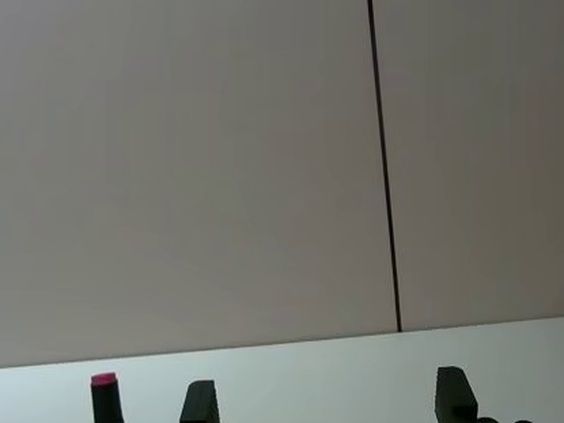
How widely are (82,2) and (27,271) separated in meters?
0.284

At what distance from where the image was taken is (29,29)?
482 mm

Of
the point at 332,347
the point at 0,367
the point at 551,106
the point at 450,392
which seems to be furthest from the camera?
the point at 0,367

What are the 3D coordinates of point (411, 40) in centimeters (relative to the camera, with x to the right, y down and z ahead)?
(10.9, -14.4, 45.0)

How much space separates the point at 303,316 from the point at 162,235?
0.554 ft

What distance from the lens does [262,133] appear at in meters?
0.496

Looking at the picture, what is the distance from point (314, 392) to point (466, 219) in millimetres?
219

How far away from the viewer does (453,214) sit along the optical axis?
50.4cm

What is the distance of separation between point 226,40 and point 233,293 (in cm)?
25.2

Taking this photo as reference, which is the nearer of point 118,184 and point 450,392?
point 450,392

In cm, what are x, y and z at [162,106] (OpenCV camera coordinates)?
(-10.8, -9.4, 49.6)

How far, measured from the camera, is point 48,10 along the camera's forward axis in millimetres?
474

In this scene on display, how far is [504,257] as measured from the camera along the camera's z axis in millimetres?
515

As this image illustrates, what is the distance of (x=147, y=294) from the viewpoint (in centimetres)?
57.7

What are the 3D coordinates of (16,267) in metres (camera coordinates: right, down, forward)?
(-0.280, 0.060, 0.580)

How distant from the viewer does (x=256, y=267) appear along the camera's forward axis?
551 millimetres

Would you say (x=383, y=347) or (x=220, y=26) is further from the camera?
(x=383, y=347)

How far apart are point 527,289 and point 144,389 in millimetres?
403

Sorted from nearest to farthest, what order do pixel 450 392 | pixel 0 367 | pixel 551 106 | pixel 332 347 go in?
pixel 450 392 → pixel 551 106 → pixel 332 347 → pixel 0 367

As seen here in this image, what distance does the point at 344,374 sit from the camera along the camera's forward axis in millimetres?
514

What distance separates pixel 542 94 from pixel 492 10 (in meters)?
0.085

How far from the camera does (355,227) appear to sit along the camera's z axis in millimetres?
521
